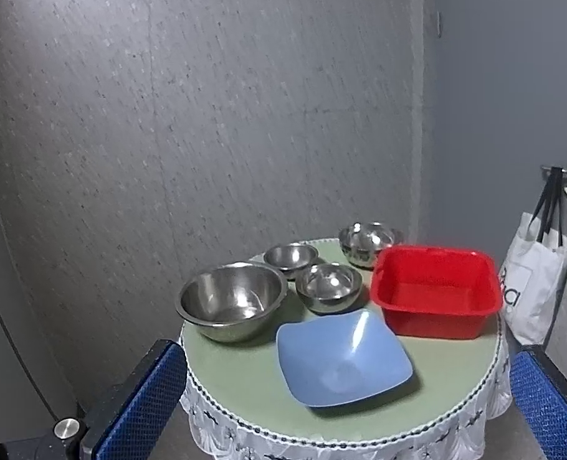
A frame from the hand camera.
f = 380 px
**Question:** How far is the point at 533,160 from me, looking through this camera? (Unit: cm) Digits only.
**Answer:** 125.4

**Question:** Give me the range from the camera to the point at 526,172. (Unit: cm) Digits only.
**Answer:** 130.0

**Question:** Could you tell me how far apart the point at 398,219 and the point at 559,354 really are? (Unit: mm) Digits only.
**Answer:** 1069

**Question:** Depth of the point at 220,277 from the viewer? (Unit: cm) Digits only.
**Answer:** 89.2

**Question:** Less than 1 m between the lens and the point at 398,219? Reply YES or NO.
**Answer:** NO

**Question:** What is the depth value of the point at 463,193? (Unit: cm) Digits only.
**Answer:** 166.7

